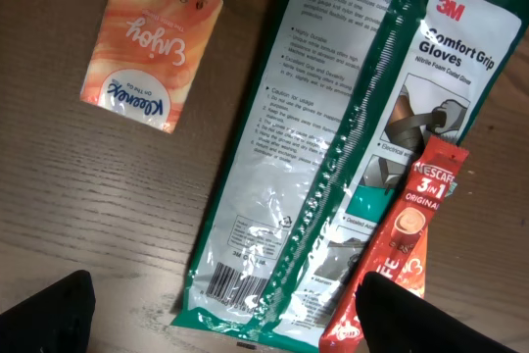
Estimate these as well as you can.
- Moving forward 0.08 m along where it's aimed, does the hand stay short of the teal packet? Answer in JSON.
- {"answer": true}
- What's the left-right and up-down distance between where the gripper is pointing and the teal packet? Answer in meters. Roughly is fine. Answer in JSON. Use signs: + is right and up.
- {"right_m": 0.06, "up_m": 0.00}
